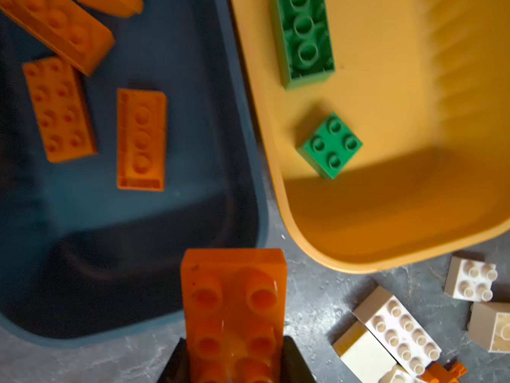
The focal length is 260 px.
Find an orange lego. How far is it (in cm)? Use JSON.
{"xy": [233, 297], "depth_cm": 7.6}
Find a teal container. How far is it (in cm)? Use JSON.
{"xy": [109, 233], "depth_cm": 19.8}
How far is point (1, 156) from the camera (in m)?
0.166
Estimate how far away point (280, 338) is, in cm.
7.8
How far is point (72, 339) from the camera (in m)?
0.141
